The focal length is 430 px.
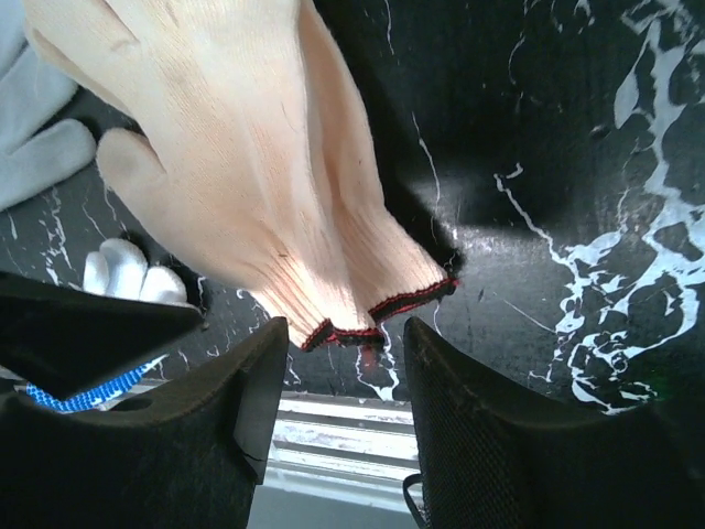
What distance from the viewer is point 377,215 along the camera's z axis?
0.172m

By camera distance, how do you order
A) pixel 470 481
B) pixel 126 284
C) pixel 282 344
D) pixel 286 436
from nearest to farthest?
pixel 470 481 < pixel 282 344 < pixel 126 284 < pixel 286 436

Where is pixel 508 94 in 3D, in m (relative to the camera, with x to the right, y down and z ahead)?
(0.054, -0.061, 0.150)

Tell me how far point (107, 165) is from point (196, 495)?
0.180 metres

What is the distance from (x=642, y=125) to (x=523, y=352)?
0.104 metres

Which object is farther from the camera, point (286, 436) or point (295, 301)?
point (286, 436)

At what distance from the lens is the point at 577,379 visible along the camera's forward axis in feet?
0.638

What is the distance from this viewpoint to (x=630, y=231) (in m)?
0.157

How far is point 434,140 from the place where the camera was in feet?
0.543

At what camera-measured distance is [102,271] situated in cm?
24.8

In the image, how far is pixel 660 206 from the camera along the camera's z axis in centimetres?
15.0

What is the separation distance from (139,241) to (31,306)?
3.60 inches

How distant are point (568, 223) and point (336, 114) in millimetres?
97

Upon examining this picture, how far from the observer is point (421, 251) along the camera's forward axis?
0.565 feet

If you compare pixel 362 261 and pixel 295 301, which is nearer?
pixel 362 261

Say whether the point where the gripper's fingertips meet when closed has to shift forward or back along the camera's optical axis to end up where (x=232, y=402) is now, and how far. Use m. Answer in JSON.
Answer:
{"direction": "back", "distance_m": 0.067}

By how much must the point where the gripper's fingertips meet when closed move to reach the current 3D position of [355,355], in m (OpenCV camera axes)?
(0.004, 0.027, 0.084)

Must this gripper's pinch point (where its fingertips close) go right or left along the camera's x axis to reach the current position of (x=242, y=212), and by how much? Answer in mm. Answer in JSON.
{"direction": "left", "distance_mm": 45}

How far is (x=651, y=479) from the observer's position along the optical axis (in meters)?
0.034

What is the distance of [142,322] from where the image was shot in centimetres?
17.9

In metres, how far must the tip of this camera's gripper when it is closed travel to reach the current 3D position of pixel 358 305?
0.014

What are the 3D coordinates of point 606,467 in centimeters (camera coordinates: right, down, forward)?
(2.3, 1.8, 4.0)

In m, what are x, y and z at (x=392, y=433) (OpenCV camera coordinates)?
(0.023, 0.097, 0.255)

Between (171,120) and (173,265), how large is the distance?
94mm

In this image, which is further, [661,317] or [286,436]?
[286,436]

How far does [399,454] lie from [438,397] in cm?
18.6

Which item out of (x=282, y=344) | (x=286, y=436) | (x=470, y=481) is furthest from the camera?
(x=286, y=436)
